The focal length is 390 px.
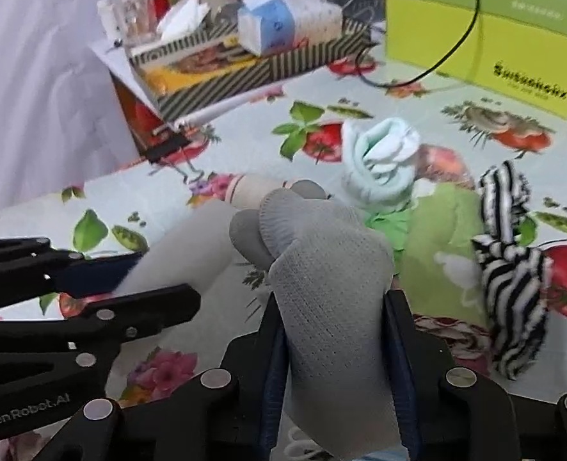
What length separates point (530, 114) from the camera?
0.356m

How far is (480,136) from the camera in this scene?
33.7 centimetres

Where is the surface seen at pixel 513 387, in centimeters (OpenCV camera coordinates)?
(12.2, 9.0, 17.7)

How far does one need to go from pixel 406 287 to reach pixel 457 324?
0.034m

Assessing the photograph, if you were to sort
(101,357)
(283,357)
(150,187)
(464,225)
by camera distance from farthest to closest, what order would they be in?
1. (150,187)
2. (464,225)
3. (101,357)
4. (283,357)

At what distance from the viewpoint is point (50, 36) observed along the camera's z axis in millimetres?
837

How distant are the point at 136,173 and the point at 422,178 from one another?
0.277 m

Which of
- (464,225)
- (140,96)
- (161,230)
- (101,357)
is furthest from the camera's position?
(140,96)

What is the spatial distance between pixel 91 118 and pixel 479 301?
1.135 m

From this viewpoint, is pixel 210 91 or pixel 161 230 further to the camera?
pixel 210 91

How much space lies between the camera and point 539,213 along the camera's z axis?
0.258m

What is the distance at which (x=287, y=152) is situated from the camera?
363 mm

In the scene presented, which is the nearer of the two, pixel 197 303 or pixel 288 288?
pixel 288 288

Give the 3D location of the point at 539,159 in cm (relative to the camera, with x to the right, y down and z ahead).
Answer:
(23.4, -6.2, 30.2)

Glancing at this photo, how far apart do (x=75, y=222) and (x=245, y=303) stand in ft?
0.641

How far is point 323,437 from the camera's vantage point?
106mm

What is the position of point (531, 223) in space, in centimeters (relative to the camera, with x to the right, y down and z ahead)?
(18.5, -0.2, 25.4)

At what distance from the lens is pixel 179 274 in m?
0.176

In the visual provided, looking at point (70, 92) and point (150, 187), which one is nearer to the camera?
point (150, 187)

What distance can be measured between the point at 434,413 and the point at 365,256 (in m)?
0.051

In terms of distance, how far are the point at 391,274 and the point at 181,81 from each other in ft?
1.648

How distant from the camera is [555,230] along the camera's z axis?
9.64 inches

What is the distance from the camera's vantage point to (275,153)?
1.194 feet
